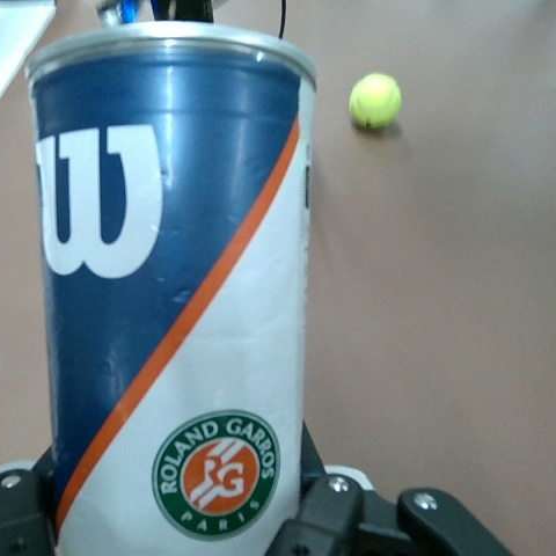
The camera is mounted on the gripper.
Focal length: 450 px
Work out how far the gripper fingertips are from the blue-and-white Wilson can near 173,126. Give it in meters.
0.122
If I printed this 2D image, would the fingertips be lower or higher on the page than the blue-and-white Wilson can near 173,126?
lower
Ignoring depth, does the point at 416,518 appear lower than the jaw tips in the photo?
yes
